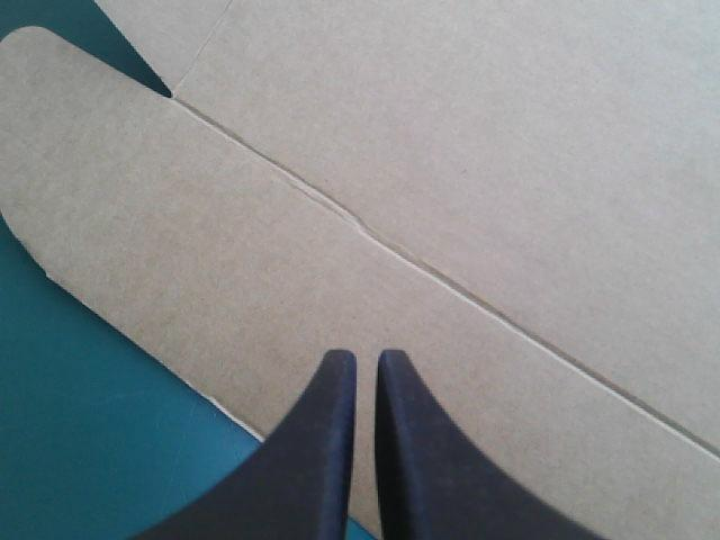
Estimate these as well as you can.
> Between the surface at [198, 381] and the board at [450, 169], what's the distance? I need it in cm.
15.3 cm
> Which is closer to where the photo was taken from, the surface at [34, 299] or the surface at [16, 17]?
the surface at [34, 299]
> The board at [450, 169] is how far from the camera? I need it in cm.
27.3 cm
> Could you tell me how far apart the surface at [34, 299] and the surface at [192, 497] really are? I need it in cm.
11.8 cm
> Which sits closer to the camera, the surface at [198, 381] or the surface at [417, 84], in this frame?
the surface at [198, 381]
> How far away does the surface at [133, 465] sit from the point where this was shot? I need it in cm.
23.2 cm
